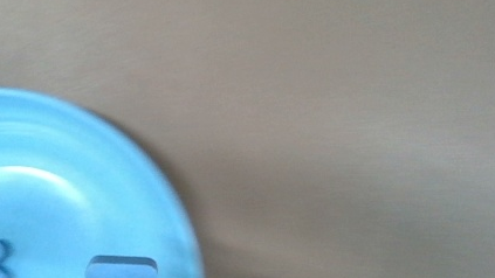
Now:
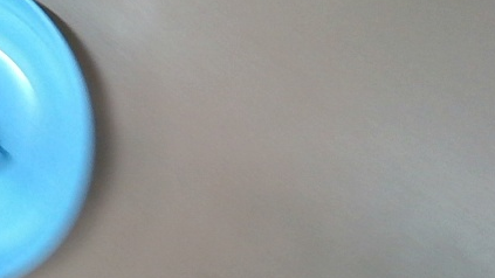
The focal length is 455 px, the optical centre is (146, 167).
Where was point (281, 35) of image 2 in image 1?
[355, 60]
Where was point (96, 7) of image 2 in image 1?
[139, 92]
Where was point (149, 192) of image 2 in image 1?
[261, 275]
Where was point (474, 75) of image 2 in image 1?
out of view
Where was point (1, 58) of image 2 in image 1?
[48, 181]
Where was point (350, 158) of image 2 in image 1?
[475, 167]
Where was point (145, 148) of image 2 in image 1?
[242, 229]
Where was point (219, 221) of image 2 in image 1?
out of view
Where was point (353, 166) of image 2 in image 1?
[482, 175]
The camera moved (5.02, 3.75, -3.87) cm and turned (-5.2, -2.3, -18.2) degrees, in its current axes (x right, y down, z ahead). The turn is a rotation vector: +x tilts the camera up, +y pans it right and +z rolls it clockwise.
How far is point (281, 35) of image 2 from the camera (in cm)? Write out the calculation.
Same point in image 1: (355, 60)
Lens distortion: small
Without the rotation = (355, 60) rotated by (5.2, 2.3, 18.2) degrees = (412, 91)
Shift in x = 412 - 281 = 131 px
Pixels from centre = 412 - 146 = 266 px
Depth = (focal length * move right - pixels from centre * move ahead) / shift = (455 * 5.02 - 266 * (-3.87)) / 131 = (2284.1 - (-1029.42)) / 131 = 3313.52 / 131 = 25.3 cm
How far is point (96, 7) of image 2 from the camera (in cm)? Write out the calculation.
Same point in image 1: (139, 92)
Lens distortion: small
Without the rotation = (139, 92) rotated by (5.2, 2.3, 18.2) degrees = (188, 54)
Shift in x = 188 - 96 = 92 px
Pixels from centre = 188 - 146 = 42 px
Depth = (focal length * move right - pixels from centre * move ahead) / shift = (455 * 5.02 - 42 * (-3.87)) / 92 = (2284.1 - (-162.54)) / 92 = 2446.64 / 92 = 26.6 cm
